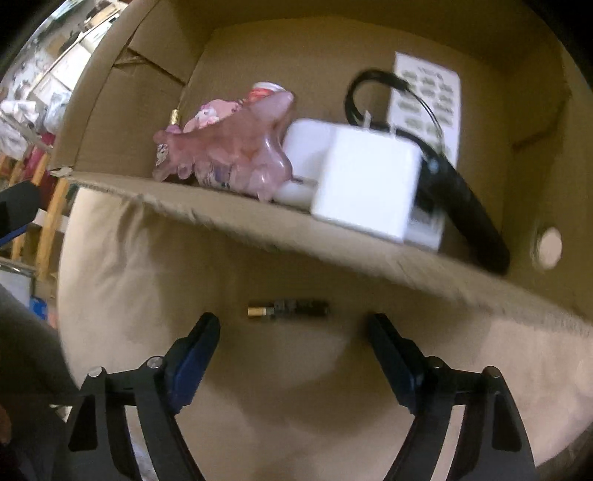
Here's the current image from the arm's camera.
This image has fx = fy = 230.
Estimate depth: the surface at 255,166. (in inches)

4 inches

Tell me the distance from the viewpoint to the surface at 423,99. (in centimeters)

9 centimeters

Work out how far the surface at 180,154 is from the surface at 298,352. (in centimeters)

13 centimeters

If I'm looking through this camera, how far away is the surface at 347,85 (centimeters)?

12 centimeters

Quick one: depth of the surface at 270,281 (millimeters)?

121 millimeters

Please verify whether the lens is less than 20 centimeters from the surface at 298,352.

yep

